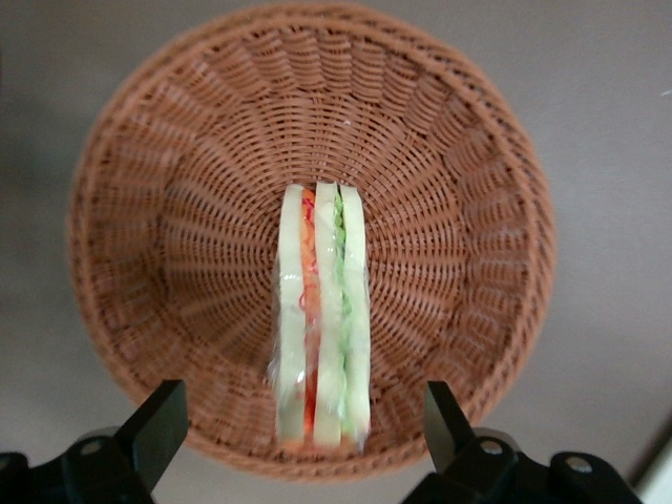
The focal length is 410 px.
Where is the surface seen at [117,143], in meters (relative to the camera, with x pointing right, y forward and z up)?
(-0.132, 0.240, 0.068)

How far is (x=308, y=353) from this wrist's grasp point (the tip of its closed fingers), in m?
0.038

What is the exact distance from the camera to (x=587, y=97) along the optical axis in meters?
0.268

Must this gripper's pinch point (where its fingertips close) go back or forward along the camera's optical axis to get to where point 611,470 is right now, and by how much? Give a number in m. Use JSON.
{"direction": "back", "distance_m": 0.069}

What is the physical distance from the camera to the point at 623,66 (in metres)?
0.264

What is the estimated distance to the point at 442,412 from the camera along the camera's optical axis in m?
0.123

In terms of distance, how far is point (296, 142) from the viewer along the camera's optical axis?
0.884 ft

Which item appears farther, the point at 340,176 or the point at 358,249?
the point at 340,176

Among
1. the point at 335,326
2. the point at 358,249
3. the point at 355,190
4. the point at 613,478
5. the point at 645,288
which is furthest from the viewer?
the point at 645,288

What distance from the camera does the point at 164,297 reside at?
11.57 inches

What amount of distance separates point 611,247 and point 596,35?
0.141 meters

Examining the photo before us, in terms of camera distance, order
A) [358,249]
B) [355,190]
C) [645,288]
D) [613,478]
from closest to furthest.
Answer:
[613,478], [358,249], [355,190], [645,288]

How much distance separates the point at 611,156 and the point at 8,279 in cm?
44.9

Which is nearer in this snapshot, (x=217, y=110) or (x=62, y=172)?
(x=217, y=110)

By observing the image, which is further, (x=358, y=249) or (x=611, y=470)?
(x=358, y=249)

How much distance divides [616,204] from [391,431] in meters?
0.220

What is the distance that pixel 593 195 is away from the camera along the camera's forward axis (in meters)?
0.280

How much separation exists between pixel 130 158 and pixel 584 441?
0.386 metres

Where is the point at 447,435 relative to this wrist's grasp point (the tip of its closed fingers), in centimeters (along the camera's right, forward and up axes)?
(4.3, -4.9, 0.2)

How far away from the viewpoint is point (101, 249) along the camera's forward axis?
0.845ft

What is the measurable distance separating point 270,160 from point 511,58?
0.566ft

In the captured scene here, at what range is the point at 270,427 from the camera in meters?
0.287

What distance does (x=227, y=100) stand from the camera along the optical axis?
0.259 m

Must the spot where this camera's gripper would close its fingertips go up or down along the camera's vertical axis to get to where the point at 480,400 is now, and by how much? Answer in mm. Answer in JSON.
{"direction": "down", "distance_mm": 36}

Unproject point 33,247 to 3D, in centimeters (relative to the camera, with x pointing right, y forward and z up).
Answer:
(-23.2, 30.6, 0.8)

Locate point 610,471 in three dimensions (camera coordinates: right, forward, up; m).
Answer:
(0.063, 0.094, -0.050)

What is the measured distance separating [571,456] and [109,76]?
1.086 feet
